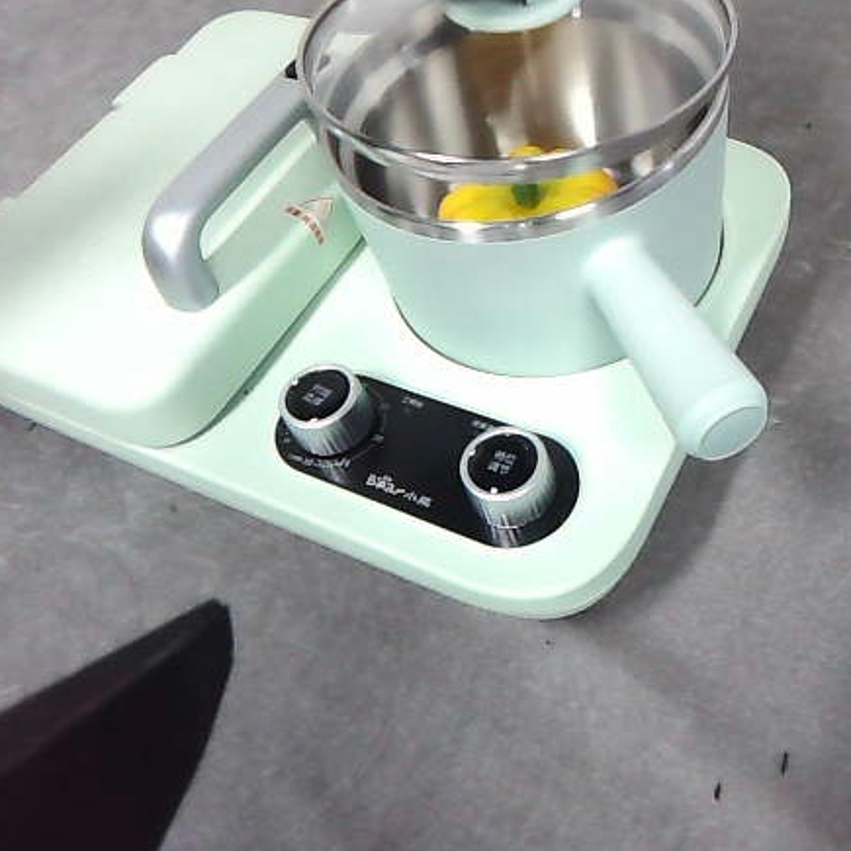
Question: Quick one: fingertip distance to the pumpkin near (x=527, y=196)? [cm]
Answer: The fingertips are 20.3 cm from the pumpkin near (x=527, y=196).

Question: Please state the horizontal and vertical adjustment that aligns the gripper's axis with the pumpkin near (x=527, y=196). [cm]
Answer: To line the gripper up with the pumpkin near (x=527, y=196) in its own frame, it should move 1.0 cm left and 3.4 cm up.

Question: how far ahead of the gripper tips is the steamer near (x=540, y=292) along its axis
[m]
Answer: Around 0.210 m to go.

